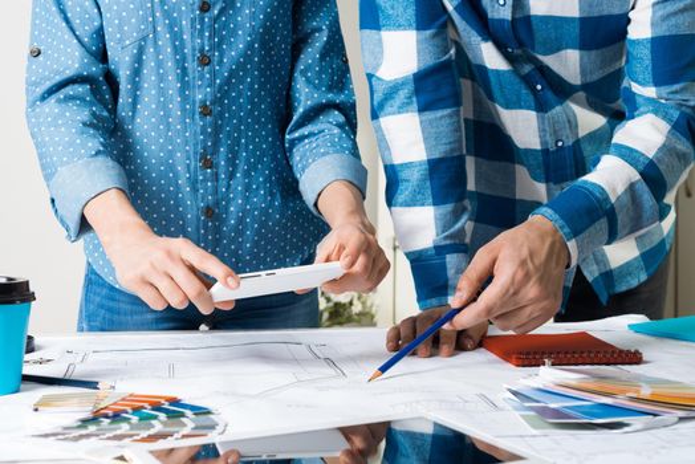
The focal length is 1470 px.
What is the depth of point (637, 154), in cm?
173.6
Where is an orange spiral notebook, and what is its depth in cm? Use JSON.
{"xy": [559, 350], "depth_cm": 166.2}
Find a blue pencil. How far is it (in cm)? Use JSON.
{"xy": [414, 344], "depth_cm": 158.5}
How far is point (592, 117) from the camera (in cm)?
194.3
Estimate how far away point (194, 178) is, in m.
1.82
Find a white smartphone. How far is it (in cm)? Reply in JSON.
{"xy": [279, 281], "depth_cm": 154.7}
